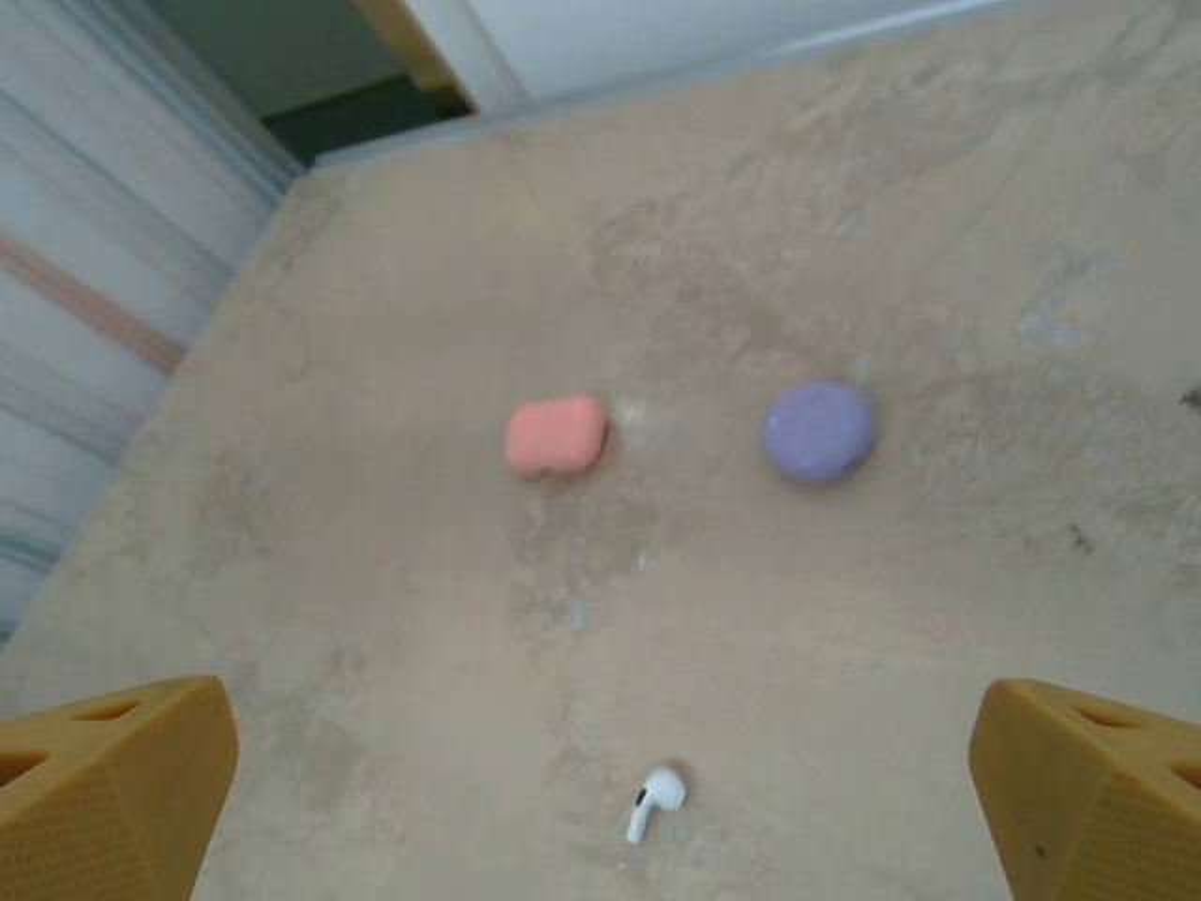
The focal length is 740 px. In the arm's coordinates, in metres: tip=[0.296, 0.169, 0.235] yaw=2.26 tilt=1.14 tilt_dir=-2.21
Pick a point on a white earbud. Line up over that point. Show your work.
White earbud: at (665, 793)
Spot straight below the gripper: (893, 871)
Error right in the image ≈ -0.080 m
Error up in the image ≈ 0.030 m
Image right, in the arm's axes = (cos(yaw), sin(yaw)) = (cos(2.26), sin(2.26)) = (-0.636, 0.772)
Image up, in the arm's axes = (-sin(yaw), cos(yaw)) = (-0.772, -0.636)
Move = error right × image right + error up × image up = -0.080 × (-0.636, 0.772) + 0.030 × (-0.772, -0.636) = (0.028, -0.081) m
Target = tip + move = (0.296, 0.169) + (0.028, -0.081) = (0.324, 0.088) m
Distance to move = √(0.028² + (-0.081)²) = 0.086 m
Already lined up (within 0.02 m)? 0.086 ≥ 0.02, so no
